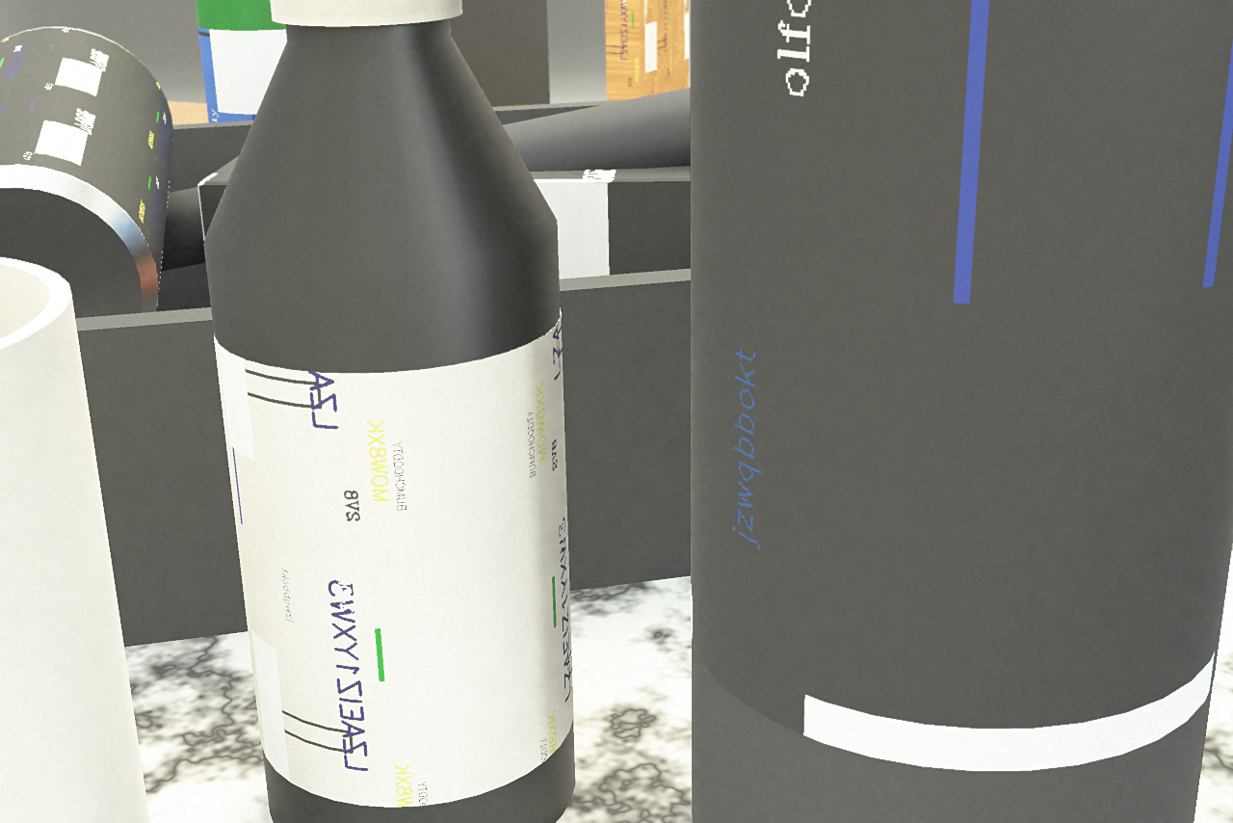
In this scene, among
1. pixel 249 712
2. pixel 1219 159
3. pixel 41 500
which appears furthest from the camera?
pixel 249 712

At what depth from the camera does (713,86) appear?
0.712ft

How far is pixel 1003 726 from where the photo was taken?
220mm

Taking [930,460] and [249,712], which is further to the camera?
[249,712]

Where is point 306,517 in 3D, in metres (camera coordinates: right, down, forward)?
(-0.050, 0.017, 0.243)

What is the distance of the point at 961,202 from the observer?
19.4 cm

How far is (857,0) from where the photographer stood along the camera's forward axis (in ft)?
0.628

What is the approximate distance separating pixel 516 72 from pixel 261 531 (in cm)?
331.8

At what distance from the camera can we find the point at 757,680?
9.33 inches

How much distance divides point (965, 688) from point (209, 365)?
18.2cm

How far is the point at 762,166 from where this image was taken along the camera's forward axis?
0.209 meters

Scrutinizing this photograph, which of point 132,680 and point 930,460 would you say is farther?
point 132,680

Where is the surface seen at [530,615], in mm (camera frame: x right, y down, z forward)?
(-15, 35, 259)

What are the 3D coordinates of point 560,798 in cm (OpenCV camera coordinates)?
(-1.0, 7.1, 27.9)

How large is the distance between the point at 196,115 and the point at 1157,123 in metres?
5.812

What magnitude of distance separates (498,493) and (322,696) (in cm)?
4.6

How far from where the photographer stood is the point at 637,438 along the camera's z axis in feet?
1.169

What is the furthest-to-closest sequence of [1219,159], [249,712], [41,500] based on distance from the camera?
1. [249,712]
2. [41,500]
3. [1219,159]

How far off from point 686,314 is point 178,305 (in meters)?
0.286

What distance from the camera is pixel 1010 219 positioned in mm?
194

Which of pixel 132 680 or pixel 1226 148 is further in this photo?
pixel 132 680

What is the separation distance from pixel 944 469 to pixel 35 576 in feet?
0.431

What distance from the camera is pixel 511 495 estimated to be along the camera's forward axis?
0.249 metres
